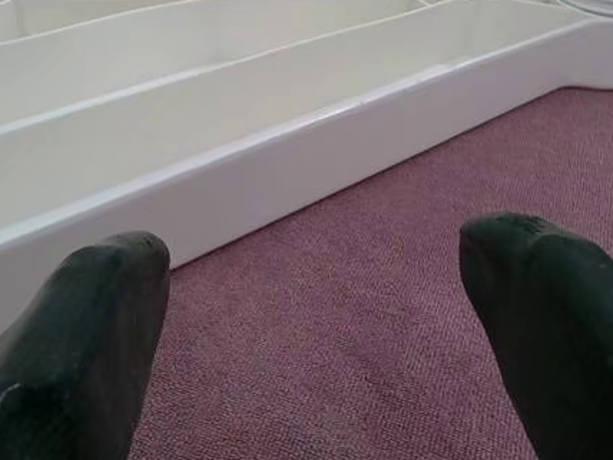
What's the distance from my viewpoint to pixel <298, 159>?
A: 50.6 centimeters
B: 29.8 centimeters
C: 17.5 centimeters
C
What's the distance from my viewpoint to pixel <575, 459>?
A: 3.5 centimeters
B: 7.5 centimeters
B
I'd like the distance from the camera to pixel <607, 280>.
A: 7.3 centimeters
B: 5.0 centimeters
A
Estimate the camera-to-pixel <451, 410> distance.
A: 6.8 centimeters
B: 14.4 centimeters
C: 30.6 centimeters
B
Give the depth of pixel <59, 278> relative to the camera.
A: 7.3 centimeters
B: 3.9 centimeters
A
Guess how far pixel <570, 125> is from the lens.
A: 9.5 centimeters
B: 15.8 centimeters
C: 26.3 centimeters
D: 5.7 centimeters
C
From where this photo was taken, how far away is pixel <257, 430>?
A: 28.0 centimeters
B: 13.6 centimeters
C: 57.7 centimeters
B
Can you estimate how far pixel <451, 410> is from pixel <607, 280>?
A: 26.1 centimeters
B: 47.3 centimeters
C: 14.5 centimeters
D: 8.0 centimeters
D
